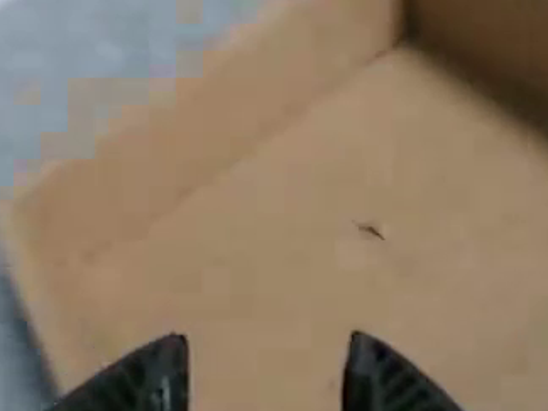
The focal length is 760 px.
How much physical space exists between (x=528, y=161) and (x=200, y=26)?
0.532 ft

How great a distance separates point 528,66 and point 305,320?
0.104 meters

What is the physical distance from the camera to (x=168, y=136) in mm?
248

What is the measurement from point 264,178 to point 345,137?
0.100ft

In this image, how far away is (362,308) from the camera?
212 mm

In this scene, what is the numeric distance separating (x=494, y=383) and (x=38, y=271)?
4.97 inches

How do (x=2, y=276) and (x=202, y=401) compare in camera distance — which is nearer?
(x=202, y=401)

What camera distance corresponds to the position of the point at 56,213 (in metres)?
0.241

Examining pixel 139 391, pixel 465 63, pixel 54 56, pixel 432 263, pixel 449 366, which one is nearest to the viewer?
pixel 139 391

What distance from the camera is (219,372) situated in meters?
0.213

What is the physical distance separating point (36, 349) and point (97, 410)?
0.146 meters

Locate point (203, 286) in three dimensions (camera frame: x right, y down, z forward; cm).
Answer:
(-2.2, 2.5, 23.5)

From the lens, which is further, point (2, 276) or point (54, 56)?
point (54, 56)

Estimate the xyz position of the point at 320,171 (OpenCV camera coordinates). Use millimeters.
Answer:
(15, -11, 250)

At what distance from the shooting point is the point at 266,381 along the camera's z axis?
20.6 centimetres

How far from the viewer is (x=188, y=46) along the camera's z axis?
324 mm

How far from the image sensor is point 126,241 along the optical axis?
258 mm

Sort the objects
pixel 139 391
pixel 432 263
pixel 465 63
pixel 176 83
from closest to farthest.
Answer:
pixel 139 391
pixel 432 263
pixel 176 83
pixel 465 63

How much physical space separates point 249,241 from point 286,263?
17mm

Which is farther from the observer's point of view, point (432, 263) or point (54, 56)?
point (54, 56)

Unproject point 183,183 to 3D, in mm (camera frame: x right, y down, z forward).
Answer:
(-31, -8, 260)

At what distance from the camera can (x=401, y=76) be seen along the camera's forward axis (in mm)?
268

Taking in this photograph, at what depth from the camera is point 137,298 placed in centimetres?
24.0
